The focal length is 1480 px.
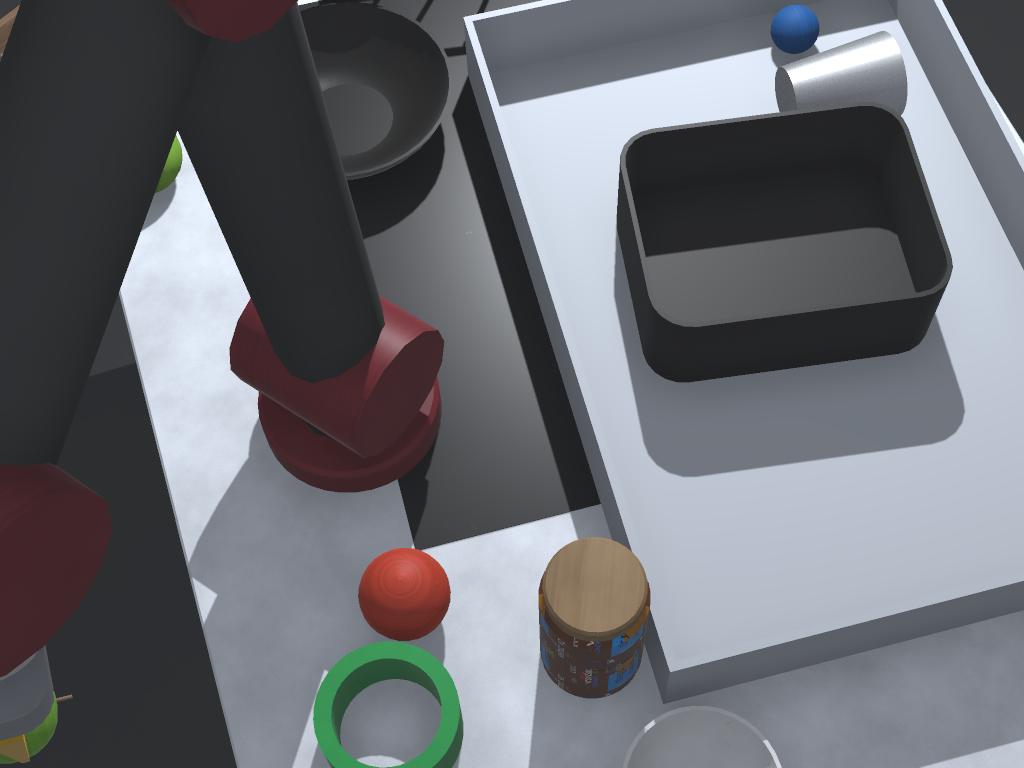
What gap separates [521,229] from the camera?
122.2 cm

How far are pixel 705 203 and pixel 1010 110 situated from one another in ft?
4.650

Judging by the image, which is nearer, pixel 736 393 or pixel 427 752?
pixel 427 752

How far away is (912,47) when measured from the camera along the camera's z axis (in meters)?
1.336

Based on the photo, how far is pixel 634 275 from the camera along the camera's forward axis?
118.2 cm

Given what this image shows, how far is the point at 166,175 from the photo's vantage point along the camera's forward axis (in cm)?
125.5

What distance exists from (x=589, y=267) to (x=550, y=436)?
0.159 m

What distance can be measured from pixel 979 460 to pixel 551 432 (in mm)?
331

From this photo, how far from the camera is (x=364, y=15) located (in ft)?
4.346

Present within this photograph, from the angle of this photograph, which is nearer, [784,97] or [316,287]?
[316,287]

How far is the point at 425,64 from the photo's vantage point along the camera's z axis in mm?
1312

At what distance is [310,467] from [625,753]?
1.030 ft

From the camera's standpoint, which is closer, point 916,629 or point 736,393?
point 916,629

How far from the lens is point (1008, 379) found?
3.851 ft

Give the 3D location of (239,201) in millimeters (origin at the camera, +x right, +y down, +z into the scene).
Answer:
(-154, -103, 836)

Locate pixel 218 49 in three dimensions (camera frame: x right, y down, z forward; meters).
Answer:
(-0.142, -0.162, 0.717)

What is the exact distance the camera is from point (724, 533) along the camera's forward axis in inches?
44.01

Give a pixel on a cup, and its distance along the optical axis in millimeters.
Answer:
(846, 76), 1239 millimeters
